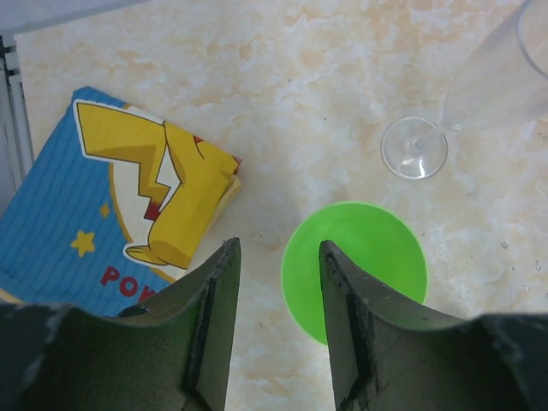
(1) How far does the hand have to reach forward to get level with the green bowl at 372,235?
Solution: 3.3 cm.
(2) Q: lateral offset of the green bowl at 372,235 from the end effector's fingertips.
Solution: 5.4 cm to the right.
